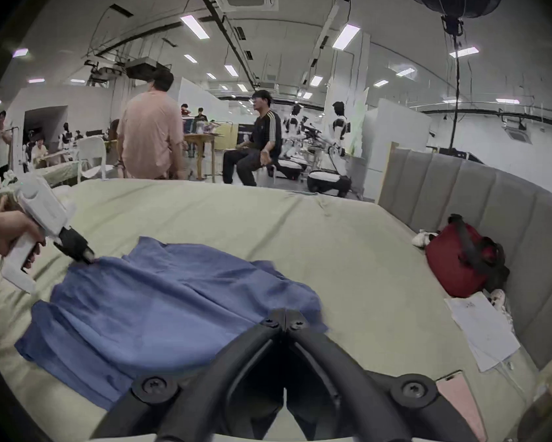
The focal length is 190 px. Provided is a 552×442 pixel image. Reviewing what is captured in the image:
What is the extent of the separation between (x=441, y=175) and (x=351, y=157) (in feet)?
10.232

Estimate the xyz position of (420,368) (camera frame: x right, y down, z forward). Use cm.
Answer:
(20.9, 21.8, 16.0)

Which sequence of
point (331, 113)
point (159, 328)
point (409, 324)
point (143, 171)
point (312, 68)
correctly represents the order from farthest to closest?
1. point (312, 68)
2. point (331, 113)
3. point (143, 171)
4. point (409, 324)
5. point (159, 328)

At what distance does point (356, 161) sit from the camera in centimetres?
324.7

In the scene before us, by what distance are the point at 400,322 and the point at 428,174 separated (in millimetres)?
634

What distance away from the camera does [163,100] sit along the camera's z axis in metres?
1.129

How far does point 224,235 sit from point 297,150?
409.3 cm

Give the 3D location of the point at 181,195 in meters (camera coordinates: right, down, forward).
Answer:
(-0.391, -0.108, 0.710)

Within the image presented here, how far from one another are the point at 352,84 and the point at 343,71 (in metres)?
0.486

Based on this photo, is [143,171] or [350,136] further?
[350,136]

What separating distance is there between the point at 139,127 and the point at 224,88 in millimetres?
7640

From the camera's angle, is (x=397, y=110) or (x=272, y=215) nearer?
(x=272, y=215)

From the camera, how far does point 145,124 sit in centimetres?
110.7

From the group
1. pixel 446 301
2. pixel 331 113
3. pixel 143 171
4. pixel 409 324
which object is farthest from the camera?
pixel 331 113

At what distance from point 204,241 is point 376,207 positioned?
33.40 inches

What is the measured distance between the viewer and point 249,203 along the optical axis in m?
0.703

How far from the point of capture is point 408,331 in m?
0.227

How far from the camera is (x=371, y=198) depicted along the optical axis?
288.7 cm

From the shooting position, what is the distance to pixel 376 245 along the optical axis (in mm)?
511

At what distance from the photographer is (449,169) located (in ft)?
1.516

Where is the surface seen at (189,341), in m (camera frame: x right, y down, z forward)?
(-0.114, 0.152, 0.192)

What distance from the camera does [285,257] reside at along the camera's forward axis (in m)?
0.407
